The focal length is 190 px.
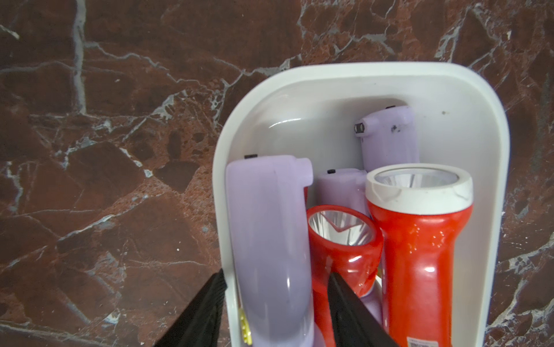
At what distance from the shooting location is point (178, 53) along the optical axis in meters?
0.137

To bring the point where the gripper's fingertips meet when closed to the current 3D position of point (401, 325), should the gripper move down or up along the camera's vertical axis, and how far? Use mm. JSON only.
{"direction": "down", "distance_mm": 37}

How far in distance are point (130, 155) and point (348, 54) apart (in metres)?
0.181

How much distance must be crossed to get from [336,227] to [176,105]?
13.5 centimetres

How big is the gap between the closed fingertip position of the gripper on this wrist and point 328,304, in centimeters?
3.1

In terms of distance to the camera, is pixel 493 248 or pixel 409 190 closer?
pixel 409 190

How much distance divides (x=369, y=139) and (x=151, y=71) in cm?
16.0

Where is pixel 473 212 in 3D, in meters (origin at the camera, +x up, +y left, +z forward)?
(-0.024, -0.127, 0.125)

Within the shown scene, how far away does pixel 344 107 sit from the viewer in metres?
0.139

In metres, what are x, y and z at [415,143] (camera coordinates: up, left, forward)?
(0.019, -0.097, 0.135)

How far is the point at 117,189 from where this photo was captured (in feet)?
0.479

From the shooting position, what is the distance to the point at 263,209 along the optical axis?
0.080m

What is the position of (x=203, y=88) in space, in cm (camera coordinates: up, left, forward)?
(5.7, 5.3, 14.3)

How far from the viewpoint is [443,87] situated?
0.107 meters

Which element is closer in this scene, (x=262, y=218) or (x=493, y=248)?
(x=262, y=218)

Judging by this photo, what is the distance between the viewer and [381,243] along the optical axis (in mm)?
101

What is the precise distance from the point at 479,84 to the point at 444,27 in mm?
98

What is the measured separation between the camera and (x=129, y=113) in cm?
13.9

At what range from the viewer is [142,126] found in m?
0.142

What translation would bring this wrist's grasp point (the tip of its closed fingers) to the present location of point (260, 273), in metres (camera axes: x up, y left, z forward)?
(0.010, 0.007, -0.012)

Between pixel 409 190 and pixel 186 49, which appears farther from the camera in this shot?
pixel 186 49

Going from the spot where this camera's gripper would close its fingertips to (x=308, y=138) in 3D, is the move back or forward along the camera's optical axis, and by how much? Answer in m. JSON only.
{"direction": "forward", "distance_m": 0.060}

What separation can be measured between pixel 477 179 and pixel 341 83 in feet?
0.349

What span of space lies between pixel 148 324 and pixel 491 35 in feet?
1.238

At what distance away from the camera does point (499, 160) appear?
0.364 feet
